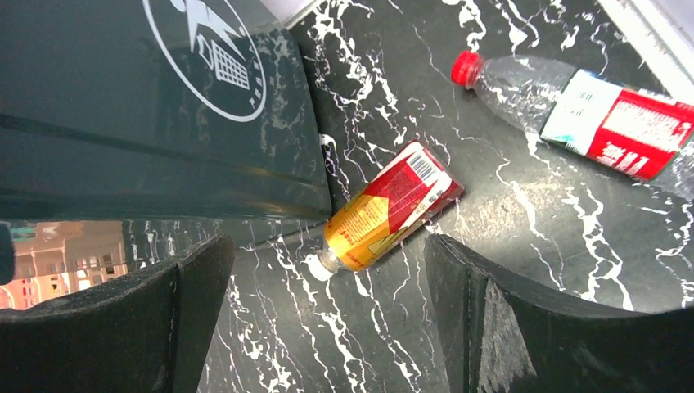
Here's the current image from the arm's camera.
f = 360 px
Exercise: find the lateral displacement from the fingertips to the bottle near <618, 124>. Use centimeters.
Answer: 21.8cm to the right
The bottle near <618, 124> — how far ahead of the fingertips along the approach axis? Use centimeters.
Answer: 12.9cm
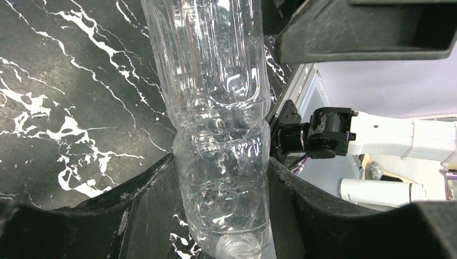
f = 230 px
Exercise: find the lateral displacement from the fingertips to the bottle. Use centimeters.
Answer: 0.5cm to the left
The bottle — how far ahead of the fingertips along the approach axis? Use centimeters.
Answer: 1.3cm
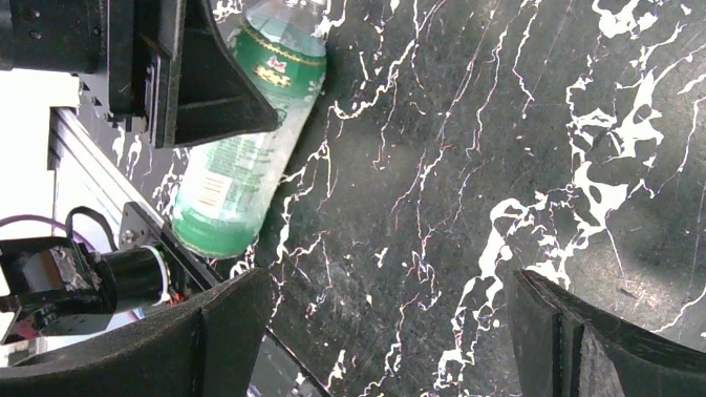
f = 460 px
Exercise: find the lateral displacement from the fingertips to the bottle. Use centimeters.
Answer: 6.9cm to the left
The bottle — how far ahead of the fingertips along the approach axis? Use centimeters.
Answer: 17.6cm
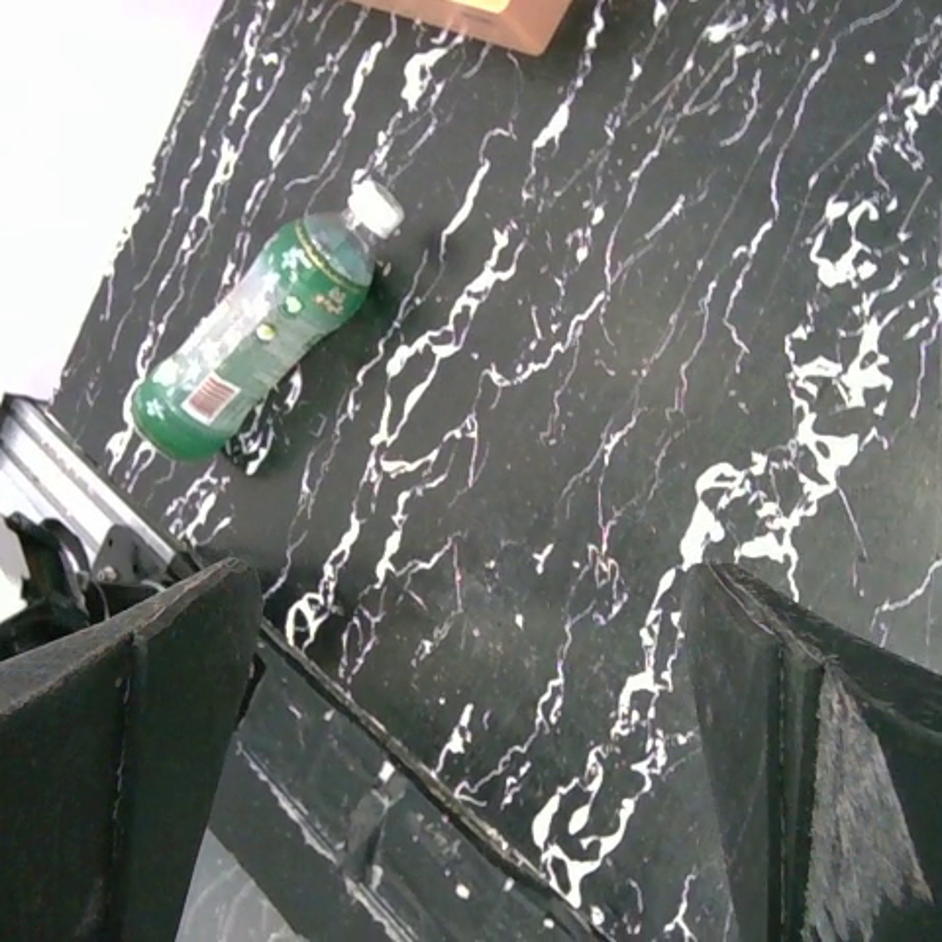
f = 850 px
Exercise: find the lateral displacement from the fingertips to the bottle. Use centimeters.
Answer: 11.2cm to the left
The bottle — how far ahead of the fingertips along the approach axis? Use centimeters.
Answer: 31.7cm
